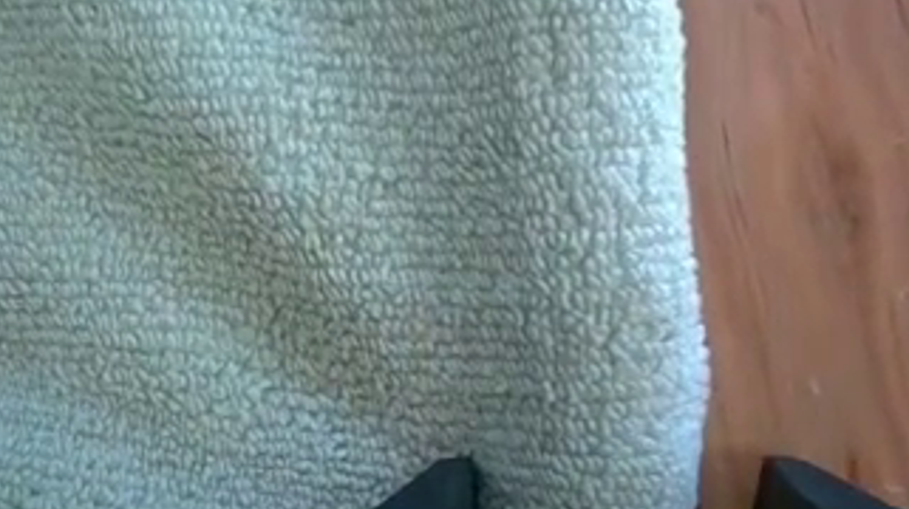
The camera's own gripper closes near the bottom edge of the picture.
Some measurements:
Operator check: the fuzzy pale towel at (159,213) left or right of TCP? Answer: Pretty sure it's left.
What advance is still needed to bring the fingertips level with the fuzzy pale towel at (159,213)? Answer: It's 0.6 inches.
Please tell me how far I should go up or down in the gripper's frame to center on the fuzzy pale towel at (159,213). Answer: Move the gripper 1.2 inches up.
